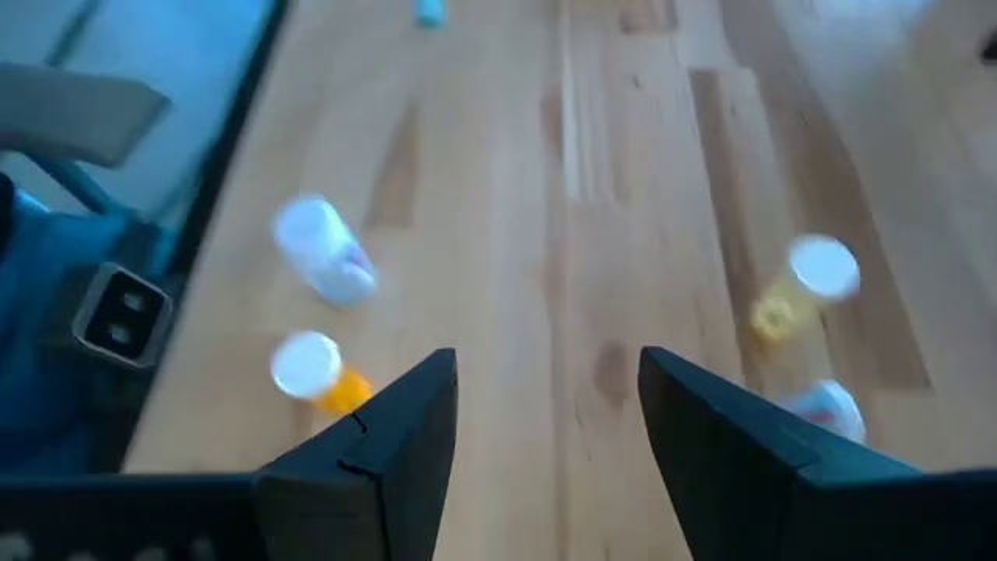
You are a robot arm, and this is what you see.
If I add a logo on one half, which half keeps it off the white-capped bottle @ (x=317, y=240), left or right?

right

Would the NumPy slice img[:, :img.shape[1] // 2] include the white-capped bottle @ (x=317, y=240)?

yes

